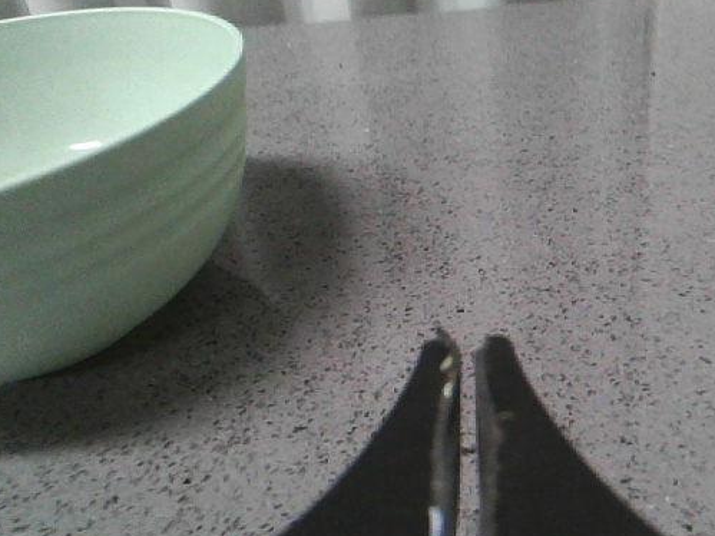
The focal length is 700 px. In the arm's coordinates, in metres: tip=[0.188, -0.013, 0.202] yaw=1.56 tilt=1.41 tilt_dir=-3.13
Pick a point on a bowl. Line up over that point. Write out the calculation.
Bowl: at (119, 103)
Spot straight below the gripper: below the picture
Gap right in the picture: about -0.164 m
Gap up in the picture: about 0.232 m
Picture right, in the arm's axes = (cos(yaw), sin(yaw)) = (cos(1.56), sin(1.56)) = (0.011, 1.000)
Picture up, in the arm's axes = (-sin(yaw), cos(yaw)) = (-1.000, 0.011)
Move = gap right * picture right + gap up * picture up = -0.164 * (0.011, 1.000) + 0.232 * (-1.000, 0.011) = (-0.234, -0.161) m
Target = tip + move = (0.188, -0.013) + (-0.234, -0.161) = (-0.046, -0.174) m
Distance to move = sqrt((-0.234)^2 + (-0.161)^2) = 0.284 m
Lined up before moving (within 0.02 m)? 0.284 >= 0.02, so no
